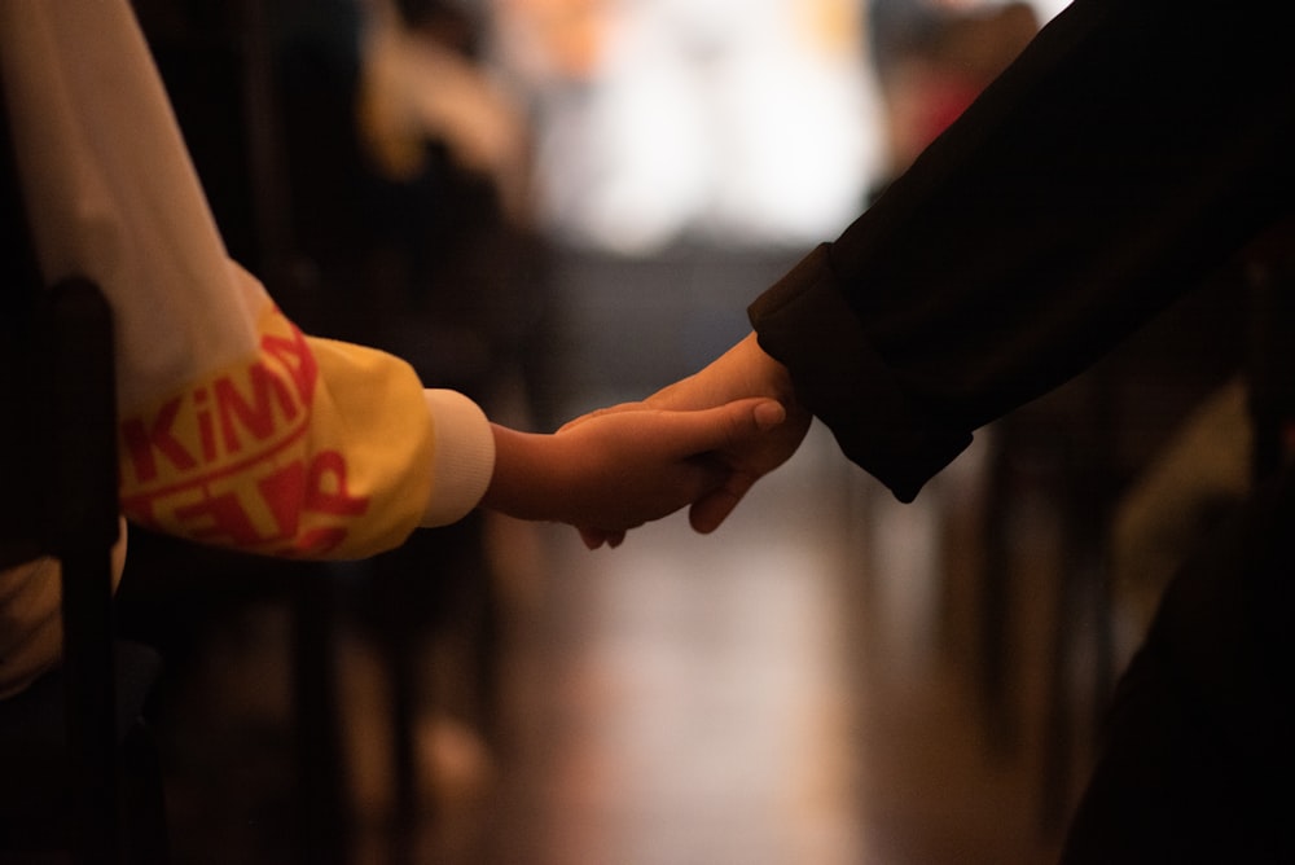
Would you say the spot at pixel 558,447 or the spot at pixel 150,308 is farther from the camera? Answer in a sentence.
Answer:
The spot at pixel 558,447 is the more distant one.
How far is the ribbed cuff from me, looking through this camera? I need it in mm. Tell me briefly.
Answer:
1125 millimetres.
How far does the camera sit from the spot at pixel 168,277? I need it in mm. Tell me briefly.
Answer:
Depth: 995 millimetres.
